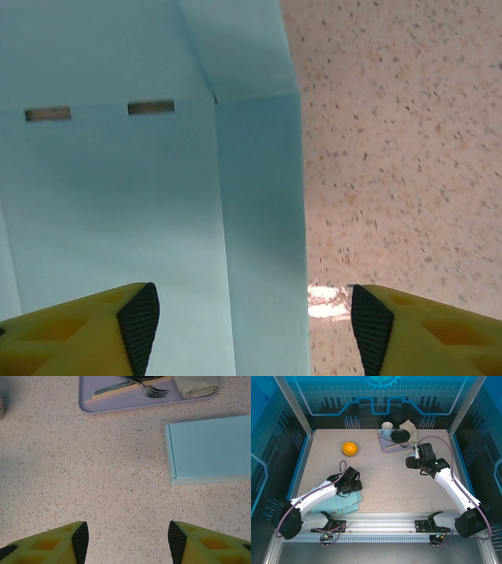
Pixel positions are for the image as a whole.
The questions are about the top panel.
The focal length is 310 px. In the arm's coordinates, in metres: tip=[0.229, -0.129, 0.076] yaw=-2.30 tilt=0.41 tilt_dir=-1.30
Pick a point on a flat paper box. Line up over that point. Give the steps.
Flat paper box: at (118, 196)
Going straight down, the gripper lands at: (232, 251)
Error right in the picture ~ -0.049 m
Error up in the picture ~ 0.025 m
Picture right, in the arm's axes = (cos(yaw), sin(yaw)) = (cos(-2.30), sin(-2.30)) = (-0.666, -0.746)
Picture up, in the arm's axes = (-sin(yaw), cos(yaw)) = (0.746, -0.666)
Move = error right * picture right + error up * picture up = -0.049 * (-0.666, -0.746) + 0.025 * (0.746, -0.666) = (0.051, 0.020) m
New position = tip + move = (0.229, -0.129) + (0.051, 0.020) = (0.280, -0.109) m
Distance to move = sqrt(0.051**2 + 0.020**2) = 0.055 m
Already lined up (within 0.02 m)? 0.055 >= 0.02, so no
